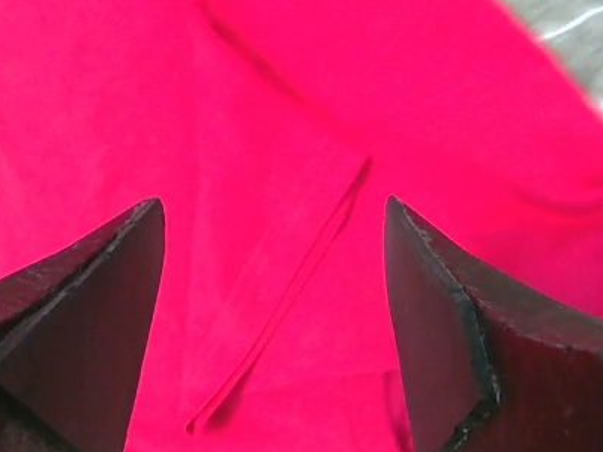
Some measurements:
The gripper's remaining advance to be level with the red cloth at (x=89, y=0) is 17 centimeters.
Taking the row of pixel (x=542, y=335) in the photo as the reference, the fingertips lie above it.
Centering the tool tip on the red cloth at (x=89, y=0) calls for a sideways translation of 10 centimeters left.
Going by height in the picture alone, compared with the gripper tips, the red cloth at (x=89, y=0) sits higher.
